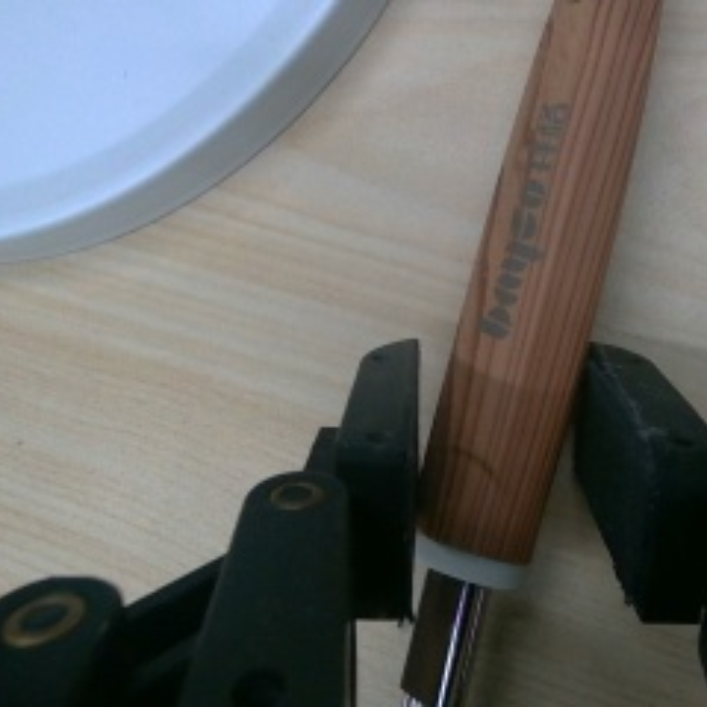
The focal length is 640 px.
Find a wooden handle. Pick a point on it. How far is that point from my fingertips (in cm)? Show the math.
Where the fingertips would meet: at (494, 390), depth ≈ 11.2 cm
Wooden handle: at (525, 328), depth ≈ 8.3 cm
Forward = object depth - fingertip depth = 8.3 - 11.2 = -2.9 cm
Right of the fingertips ≈ 0.2 cm
Down from the fingertips ≈ -1.0 cm
Distance = √(forward² + right² + down²) = √((-2.9)² + 0.2² + (-1.0)²) = 3.1 cm
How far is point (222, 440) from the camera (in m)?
0.128
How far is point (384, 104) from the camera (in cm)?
12.7
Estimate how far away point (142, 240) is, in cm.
13.6
